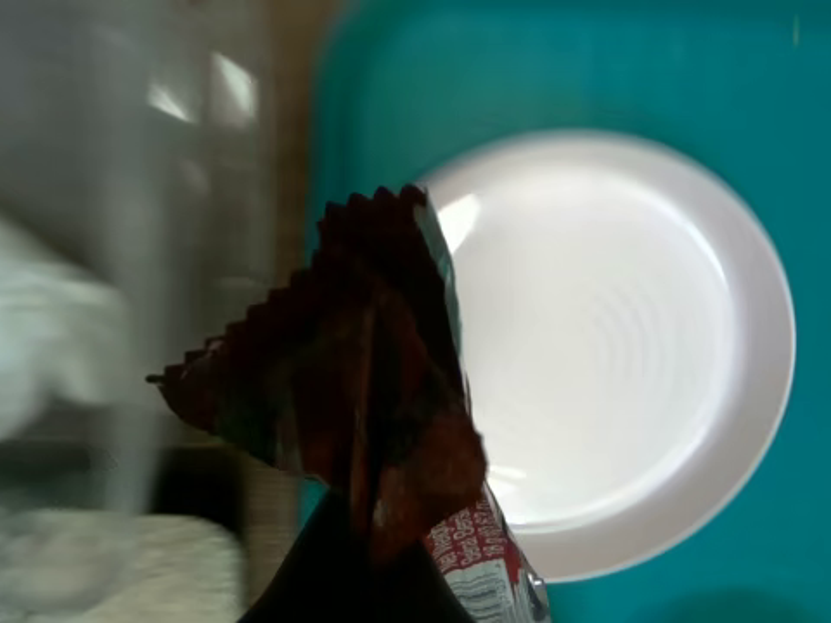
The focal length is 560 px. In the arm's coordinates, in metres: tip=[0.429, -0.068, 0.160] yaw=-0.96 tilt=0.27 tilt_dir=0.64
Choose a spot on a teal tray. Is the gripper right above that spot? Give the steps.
Teal tray: pixel (766, 85)
Going straight down, the gripper lands at: (364, 329)
Error right in the picture ≈ 0.156 m
Error up in the picture ≈ 0.099 m
Picture right, in the arm's axes = (cos(yaw), sin(yaw)) = (cos(-0.96), sin(-0.96)) = (0.574, -0.819)
Picture up, in the arm's axes = (-sin(yaw), cos(yaw)) = (0.819, 0.574)
Move = error right × picture right + error up × picture up = 0.156 × (0.574, -0.819) + 0.099 × (0.819, 0.574) = (0.171, -0.071) m
New position = tip + move = (0.429, -0.068) + (0.171, -0.071) = (0.600, -0.139) m
Distance to move = √(0.171² + (-0.071)²) = 0.185 m
Lined up (within 0.02 m)? 0.185 ≥ 0.02, so no
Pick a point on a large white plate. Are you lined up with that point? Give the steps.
Large white plate: pixel (627, 317)
Going straight down, the gripper lands at: (364, 329)
Error right in the picture ≈ 0.111 m
Error up in the picture ≈ 0.007 m
Picture right, in the arm's axes = (cos(yaw), sin(yaw)) = (cos(-0.96), sin(-0.96)) = (0.574, -0.819)
Picture up, in the arm's axes = (-sin(yaw), cos(yaw)) = (0.819, 0.574)
Move = error right × picture right + error up × picture up = 0.111 × (0.574, -0.819) + 0.007 × (0.819, 0.574) = (0.069, -0.087) m
New position = tip + move = (0.429, -0.068) + (0.069, -0.087) = (0.498, -0.155) m
Distance to move = √(0.069² + (-0.087)²) = 0.111 m
Lined up (within 0.02 m)? 0.111 ≥ 0.02, so no
